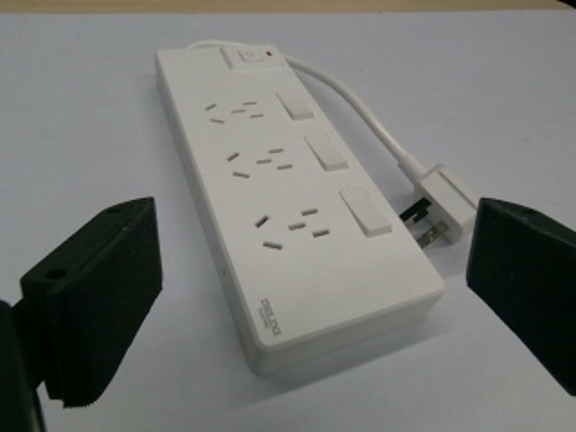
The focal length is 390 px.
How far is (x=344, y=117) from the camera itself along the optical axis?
279 millimetres

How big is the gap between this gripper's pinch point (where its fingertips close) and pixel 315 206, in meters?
0.074

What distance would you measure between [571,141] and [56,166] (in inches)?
14.22

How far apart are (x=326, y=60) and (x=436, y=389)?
0.880ft

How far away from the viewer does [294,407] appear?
0.489ft

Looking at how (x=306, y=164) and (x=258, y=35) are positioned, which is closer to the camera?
(x=306, y=164)

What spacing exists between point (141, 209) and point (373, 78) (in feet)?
0.912

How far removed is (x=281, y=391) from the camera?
152 millimetres

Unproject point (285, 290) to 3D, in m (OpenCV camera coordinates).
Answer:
(-0.001, 0.029, 0.154)

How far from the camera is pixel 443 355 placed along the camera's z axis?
17.1 cm

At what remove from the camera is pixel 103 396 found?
5.62 inches

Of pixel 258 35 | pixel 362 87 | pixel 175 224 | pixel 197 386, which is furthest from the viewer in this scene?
pixel 258 35

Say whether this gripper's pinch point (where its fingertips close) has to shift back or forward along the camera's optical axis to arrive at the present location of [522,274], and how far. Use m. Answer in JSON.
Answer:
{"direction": "back", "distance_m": 0.026}

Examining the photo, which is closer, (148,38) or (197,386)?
(197,386)

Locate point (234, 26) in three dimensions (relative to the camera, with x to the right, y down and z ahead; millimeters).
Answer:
(-48, -171, 350)

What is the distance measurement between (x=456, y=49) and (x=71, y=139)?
13.88 inches

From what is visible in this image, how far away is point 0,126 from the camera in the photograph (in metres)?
0.225

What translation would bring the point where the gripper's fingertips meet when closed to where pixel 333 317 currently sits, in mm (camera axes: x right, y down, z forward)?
(7, 37, 38)

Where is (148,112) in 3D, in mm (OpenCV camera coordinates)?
(-90, -67, 253)

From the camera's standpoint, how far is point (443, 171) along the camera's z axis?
0.641 ft

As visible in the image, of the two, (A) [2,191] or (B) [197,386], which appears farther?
(A) [2,191]

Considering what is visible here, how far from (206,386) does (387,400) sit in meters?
0.072

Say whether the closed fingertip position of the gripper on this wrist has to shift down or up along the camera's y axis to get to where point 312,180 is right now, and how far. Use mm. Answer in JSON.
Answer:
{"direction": "up", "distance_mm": 20}

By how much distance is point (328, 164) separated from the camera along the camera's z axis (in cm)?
20.1

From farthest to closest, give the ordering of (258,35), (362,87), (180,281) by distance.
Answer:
(258,35), (362,87), (180,281)

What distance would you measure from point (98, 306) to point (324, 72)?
237 mm

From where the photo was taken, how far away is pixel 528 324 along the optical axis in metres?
0.085
